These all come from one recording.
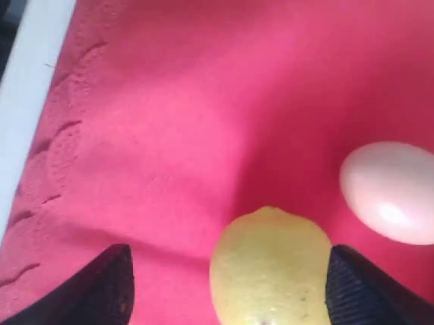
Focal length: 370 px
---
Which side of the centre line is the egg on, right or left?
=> right
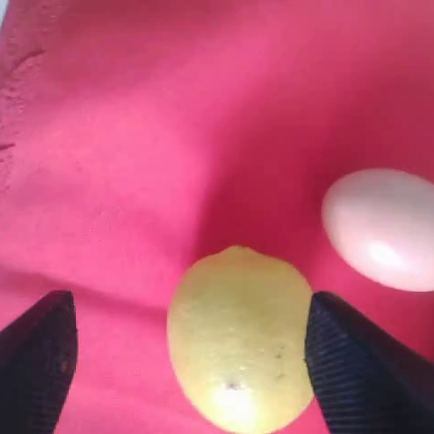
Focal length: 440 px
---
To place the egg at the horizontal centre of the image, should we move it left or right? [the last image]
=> left
